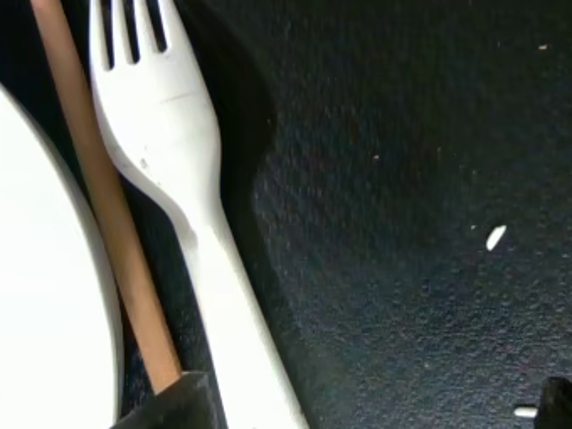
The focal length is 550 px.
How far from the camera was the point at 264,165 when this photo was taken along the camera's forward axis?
0.137m

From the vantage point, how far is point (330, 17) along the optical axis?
13.1cm

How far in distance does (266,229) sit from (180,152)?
2.7cm

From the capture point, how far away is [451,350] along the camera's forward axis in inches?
5.17

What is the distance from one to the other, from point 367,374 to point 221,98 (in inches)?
3.04

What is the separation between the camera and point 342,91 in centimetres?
13.2

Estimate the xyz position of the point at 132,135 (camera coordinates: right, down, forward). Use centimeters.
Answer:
(-3.6, -1.9, 13.6)

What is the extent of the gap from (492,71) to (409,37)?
2.1cm

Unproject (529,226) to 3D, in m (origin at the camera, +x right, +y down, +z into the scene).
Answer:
(0.059, 0.003, 0.126)

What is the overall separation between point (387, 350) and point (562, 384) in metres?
0.054

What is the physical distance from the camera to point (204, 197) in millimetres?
136

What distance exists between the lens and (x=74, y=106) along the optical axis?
0.141 m

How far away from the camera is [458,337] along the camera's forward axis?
0.429 feet

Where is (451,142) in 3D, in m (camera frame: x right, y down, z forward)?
(0.040, -0.018, 0.128)

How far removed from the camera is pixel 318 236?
13.5 cm

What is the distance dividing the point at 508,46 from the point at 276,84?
2.24 inches

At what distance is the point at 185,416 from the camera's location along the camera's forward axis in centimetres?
8.6

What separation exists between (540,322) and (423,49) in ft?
0.238
